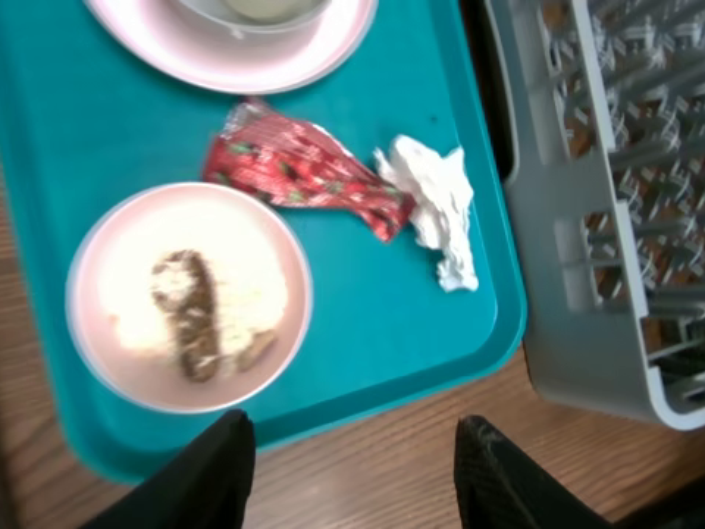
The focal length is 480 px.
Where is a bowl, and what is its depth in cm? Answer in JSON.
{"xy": [144, 379], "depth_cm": 25.1}
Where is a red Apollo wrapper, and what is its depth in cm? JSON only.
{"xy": [278, 159], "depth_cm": 28.6}
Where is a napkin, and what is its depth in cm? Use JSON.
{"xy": [429, 175], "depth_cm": 29.7}
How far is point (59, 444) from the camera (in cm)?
27.2
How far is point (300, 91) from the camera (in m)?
0.319
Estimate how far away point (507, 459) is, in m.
0.073
